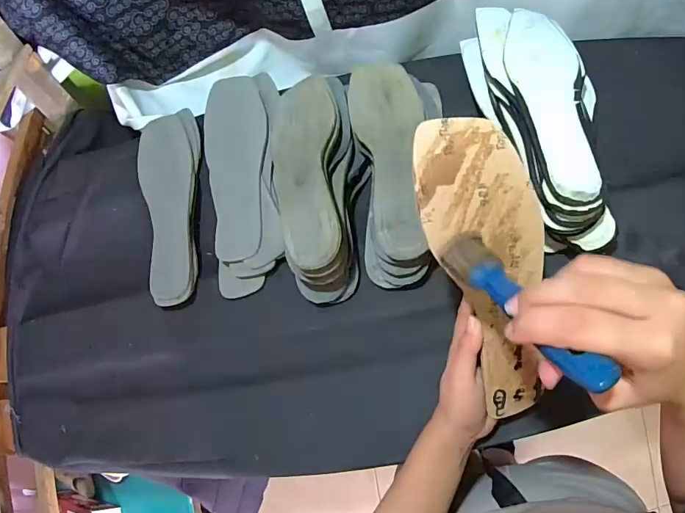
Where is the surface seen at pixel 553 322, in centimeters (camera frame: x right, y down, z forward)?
(8.8, 2.9, 17.5)

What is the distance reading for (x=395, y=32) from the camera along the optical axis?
67.6 cm

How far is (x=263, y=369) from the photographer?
0.453 meters

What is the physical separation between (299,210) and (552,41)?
32.9 centimetres

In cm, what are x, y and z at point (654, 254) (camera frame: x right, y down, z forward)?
(32.0, -0.1, 38.9)

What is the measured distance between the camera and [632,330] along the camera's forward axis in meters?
0.157

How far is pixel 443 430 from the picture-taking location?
1.106 ft

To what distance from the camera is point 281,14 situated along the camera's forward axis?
608mm

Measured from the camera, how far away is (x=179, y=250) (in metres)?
0.505

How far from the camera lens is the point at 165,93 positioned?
2.278ft

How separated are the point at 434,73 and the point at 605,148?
0.806ft

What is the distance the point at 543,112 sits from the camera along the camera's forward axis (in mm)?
392

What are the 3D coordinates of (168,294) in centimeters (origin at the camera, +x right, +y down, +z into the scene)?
(-20.6, 4.3, 49.8)

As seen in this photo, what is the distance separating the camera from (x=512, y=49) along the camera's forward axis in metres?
0.424

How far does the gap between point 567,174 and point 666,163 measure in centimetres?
21.2

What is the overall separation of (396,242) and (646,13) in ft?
2.290
